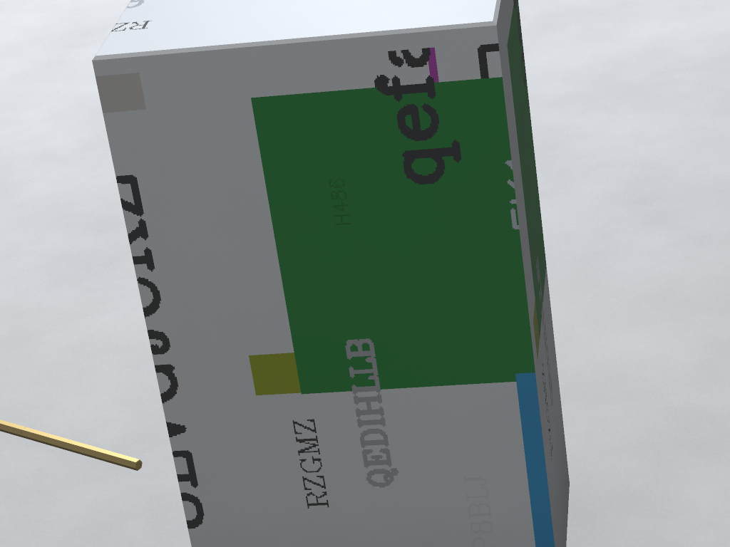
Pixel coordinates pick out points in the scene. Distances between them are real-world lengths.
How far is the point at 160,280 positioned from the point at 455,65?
0.092 m

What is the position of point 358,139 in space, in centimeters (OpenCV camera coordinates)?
(-0.2, -3.1, 48.0)

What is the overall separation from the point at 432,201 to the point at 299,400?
6.5 centimetres

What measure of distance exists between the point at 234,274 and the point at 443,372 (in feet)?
0.185

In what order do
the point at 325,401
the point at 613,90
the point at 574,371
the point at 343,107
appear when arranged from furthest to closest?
1. the point at 613,90
2. the point at 574,371
3. the point at 325,401
4. the point at 343,107

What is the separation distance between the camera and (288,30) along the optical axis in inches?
18.78

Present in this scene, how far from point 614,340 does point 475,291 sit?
7.05 inches

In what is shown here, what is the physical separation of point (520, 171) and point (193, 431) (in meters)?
0.106

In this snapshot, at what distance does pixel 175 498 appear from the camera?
24.16 inches

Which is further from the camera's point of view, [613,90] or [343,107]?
[613,90]

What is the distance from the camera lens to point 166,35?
1.593 feet

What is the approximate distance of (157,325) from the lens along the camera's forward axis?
0.509 metres

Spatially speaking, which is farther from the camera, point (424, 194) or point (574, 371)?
point (574, 371)

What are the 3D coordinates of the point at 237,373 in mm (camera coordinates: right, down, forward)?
(-32, 25, 513)

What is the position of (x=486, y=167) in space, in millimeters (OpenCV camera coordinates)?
(28, -25, 480)

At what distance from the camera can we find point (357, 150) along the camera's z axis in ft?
1.581

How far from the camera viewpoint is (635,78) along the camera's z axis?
0.865 metres

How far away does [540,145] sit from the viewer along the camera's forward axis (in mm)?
815

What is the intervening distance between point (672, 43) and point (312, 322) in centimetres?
43.3

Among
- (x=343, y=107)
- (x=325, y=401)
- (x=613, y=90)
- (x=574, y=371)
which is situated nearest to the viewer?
(x=343, y=107)

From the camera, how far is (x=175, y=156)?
1.601 ft

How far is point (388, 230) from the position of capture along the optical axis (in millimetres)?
490

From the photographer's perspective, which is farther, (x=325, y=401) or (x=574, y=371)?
(x=574, y=371)
